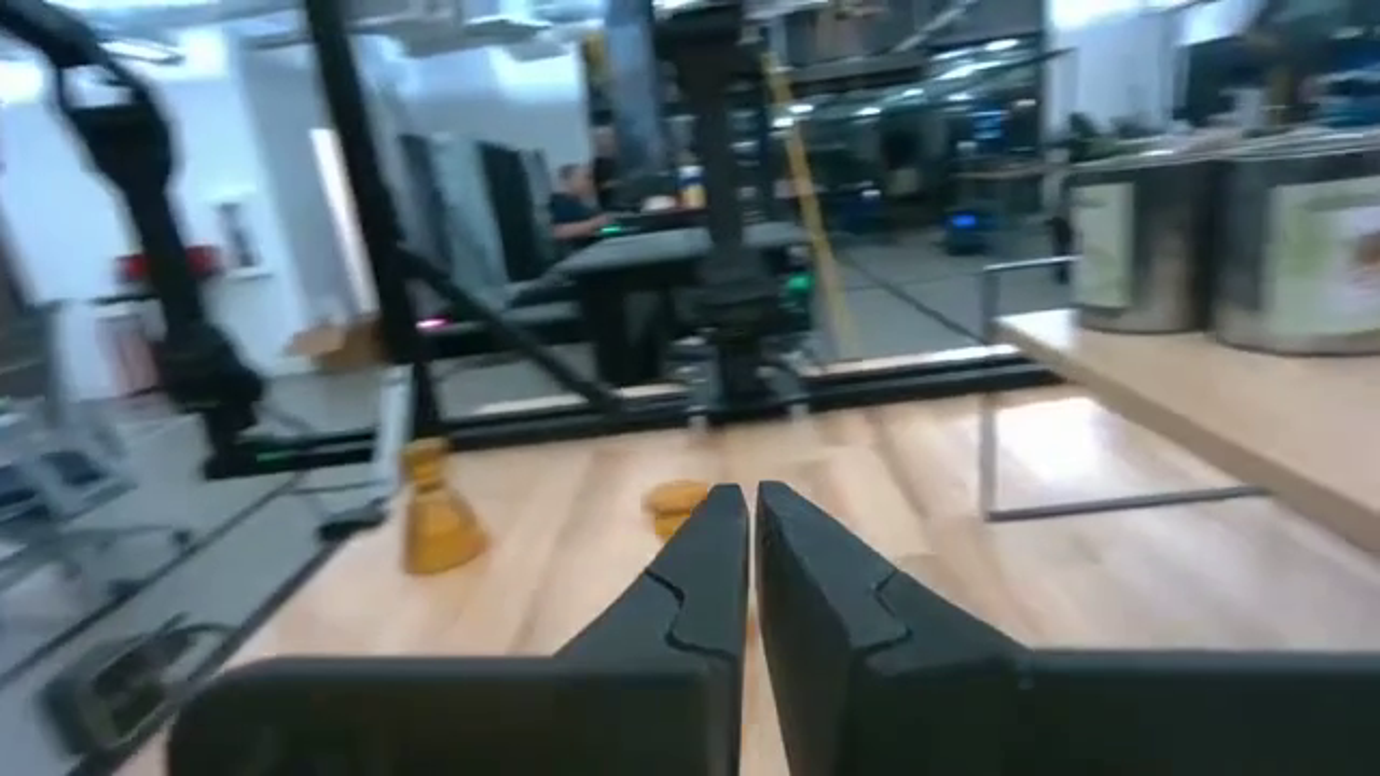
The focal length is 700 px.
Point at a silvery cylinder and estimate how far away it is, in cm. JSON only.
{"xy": [1143, 192], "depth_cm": 35.8}
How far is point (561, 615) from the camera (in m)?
0.453
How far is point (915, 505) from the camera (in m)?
0.533
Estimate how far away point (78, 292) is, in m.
4.492
